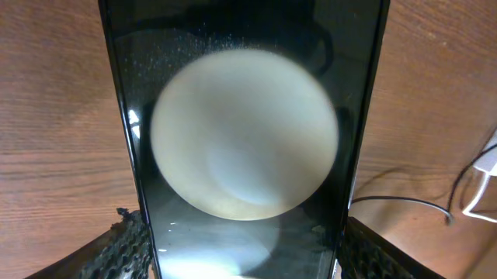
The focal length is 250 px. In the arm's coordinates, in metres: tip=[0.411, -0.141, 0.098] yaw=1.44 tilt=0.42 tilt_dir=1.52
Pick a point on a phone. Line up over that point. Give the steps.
Phone: at (163, 32)
Spot straight below the gripper: (246, 229)
Error right in the image ≈ -0.021 m
Error up in the image ≈ 0.069 m
Image right, in the arm's axes = (cos(yaw), sin(yaw)) = (cos(1.44), sin(1.44)) = (0.130, 0.991)
Image up, in the arm's axes = (-sin(yaw), cos(yaw)) = (-0.991, 0.130)
Move = error right · image right + error up · image up = -0.021 · (0.130, 0.991) + 0.069 · (-0.991, 0.130) = (-0.071, -0.012) m
New position = tip + move = (0.411, -0.141) + (-0.071, -0.012) = (0.340, -0.153) m
Length of the move = √((-0.071)² + (-0.012)²) = 0.072 m
Lined up before moving (within 0.02 m)? 0.072 ≥ 0.02, so no
